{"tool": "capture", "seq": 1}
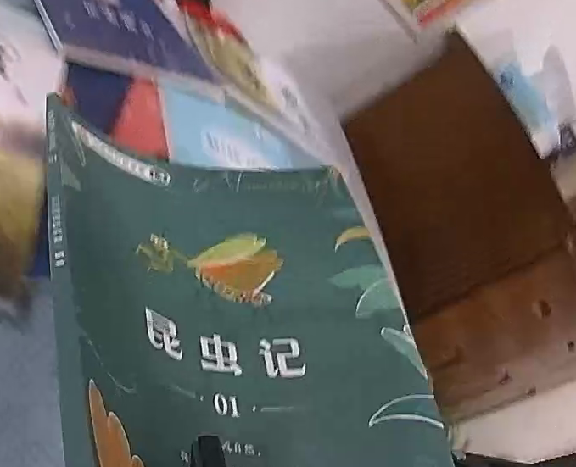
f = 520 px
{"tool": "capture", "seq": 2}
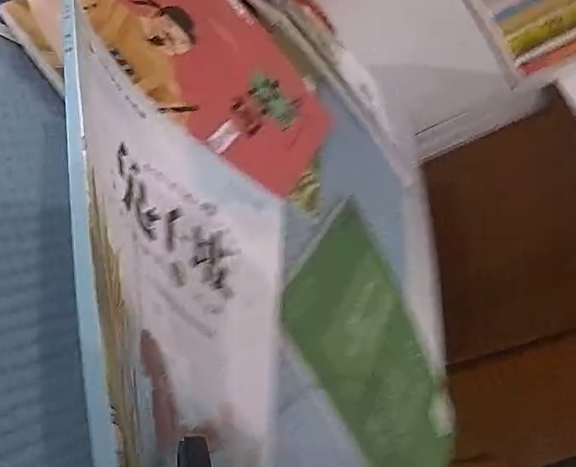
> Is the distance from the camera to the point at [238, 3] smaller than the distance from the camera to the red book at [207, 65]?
nope
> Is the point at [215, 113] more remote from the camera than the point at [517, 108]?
nope
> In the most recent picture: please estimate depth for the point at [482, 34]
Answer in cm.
The depth at the point at [482, 34] is 63.7 centimetres.
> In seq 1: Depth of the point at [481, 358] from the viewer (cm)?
In camera coordinates, the point at [481, 358] has a depth of 91.8 centimetres.
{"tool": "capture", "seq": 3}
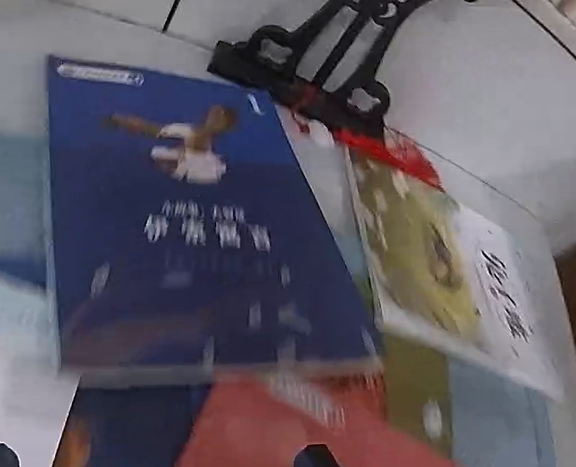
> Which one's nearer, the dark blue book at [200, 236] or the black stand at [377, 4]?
Looking at the dark blue book at [200, 236] and the black stand at [377, 4], what sits nearer the lens is the dark blue book.
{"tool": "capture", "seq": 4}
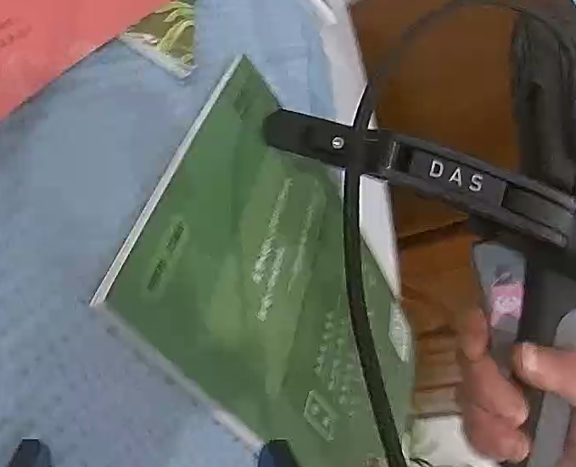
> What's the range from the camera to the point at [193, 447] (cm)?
The range from the camera to the point at [193, 447] is 16.9 centimetres.
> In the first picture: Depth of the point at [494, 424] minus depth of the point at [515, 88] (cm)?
The point at [494, 424] is more remote from the camera than the point at [515, 88] by 79.0 centimetres.
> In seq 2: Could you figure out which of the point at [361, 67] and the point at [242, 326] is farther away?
Measured from the camera, the farther of the point at [361, 67] and the point at [242, 326] is the point at [361, 67].
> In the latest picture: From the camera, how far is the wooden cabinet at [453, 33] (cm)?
Looking through the camera, the wooden cabinet at [453, 33] is about 52.2 centimetres away.
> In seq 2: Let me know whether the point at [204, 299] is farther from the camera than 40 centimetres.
nope
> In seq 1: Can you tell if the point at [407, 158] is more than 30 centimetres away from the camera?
yep
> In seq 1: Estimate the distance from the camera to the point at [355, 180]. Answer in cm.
Along the camera's viewing axis, the point at [355, 180] is 68.6 centimetres out.
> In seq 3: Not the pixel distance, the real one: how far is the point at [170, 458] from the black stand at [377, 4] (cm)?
The distance from the point at [170, 458] to the black stand at [377, 4] is 31.1 centimetres.
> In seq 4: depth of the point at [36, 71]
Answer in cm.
The range from the camera to the point at [36, 71] is 14.7 centimetres.
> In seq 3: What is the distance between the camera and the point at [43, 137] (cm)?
In camera coordinates, the point at [43, 137] has a depth of 26.4 centimetres.
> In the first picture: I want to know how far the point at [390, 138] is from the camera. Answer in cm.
The point at [390, 138] has a depth from the camera of 79.1 centimetres.
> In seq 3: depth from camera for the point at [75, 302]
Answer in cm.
The point at [75, 302] lies at roughly 20.6 centimetres from the camera.
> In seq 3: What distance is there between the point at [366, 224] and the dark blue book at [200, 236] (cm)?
The estimated distance from the dark blue book at [200, 236] to the point at [366, 224] is 13.4 centimetres.
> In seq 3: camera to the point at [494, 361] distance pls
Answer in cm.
The point at [494, 361] sits 35.0 centimetres from the camera.
